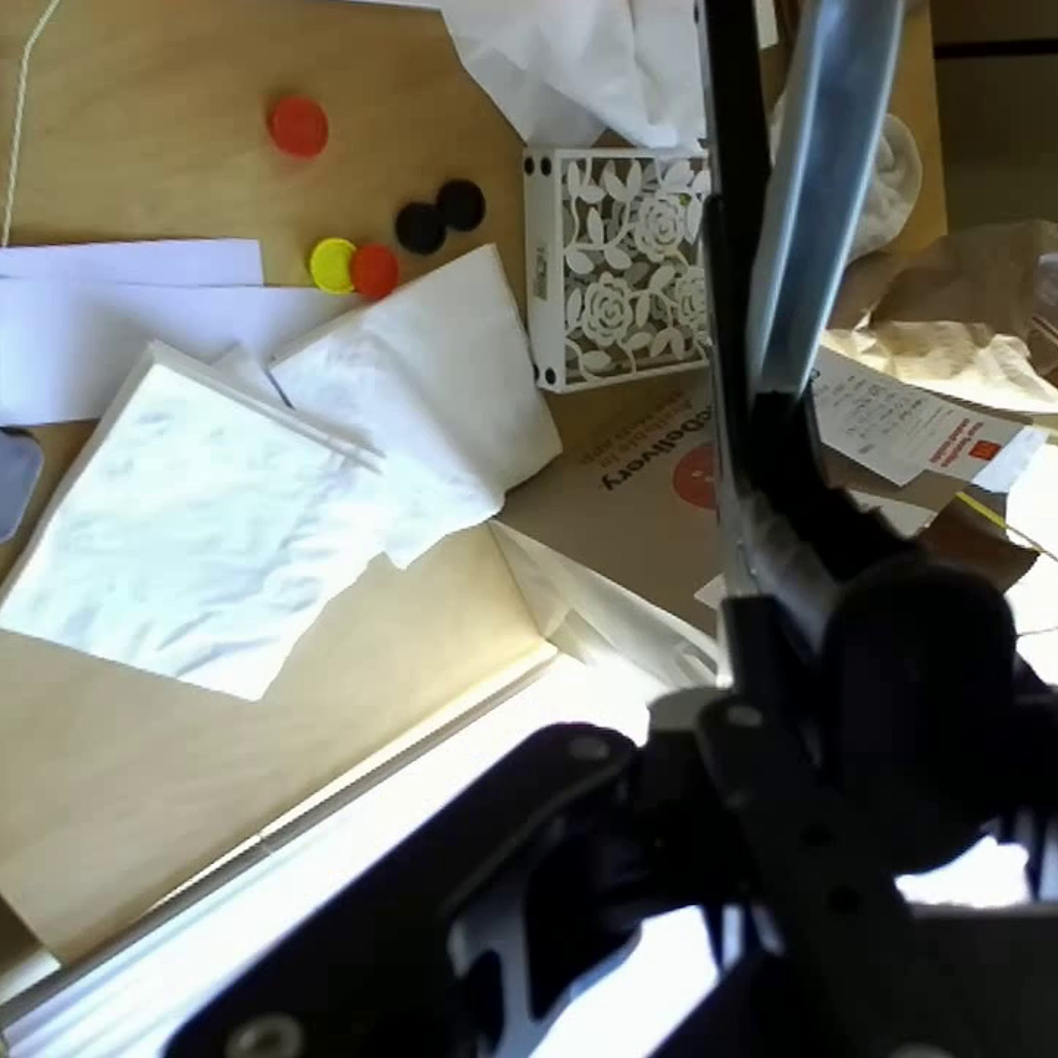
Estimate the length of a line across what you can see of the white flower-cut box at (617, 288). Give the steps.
True size ≈ 15.3 cm
Edge pixels: (617, 150), (617, 382)
Apparent size = 382 - 150 = 232 px
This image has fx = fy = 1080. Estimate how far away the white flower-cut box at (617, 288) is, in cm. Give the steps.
Distance = focal length · true size / apparent size = 1080 · 15.3 / 232 = 71.2 cm
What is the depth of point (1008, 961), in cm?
9.1
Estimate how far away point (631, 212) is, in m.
0.723
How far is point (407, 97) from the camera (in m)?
0.633
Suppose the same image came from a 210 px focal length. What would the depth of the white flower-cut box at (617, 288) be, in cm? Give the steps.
Distance = focal length · true size / apparent size = 210 · 15.3 / 232 = 13.8 cm
